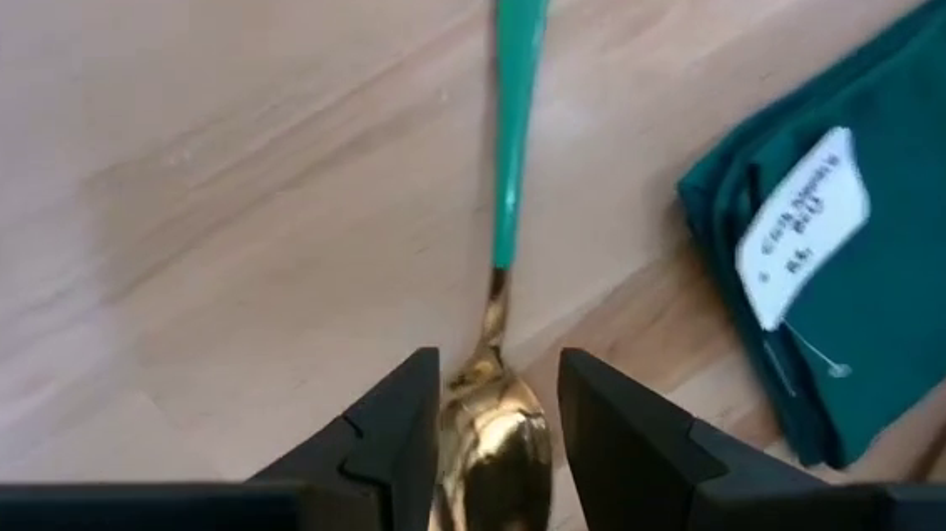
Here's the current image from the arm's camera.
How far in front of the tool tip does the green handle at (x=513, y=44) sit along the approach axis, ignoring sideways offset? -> roughly 42 millimetres
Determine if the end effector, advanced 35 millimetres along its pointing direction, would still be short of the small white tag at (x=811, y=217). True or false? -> true
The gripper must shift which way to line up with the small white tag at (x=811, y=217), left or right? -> right
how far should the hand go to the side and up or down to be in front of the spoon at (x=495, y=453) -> left: 1 millimetre, down: 30 millimetres
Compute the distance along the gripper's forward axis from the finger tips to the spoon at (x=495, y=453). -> roughly 14 millimetres
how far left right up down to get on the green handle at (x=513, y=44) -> right: 2 millimetres, up: 65 millimetres
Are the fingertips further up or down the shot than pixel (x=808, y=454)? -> up
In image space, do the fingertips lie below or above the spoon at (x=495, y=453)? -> above
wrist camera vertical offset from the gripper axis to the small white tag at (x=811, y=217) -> up: 21 millimetres
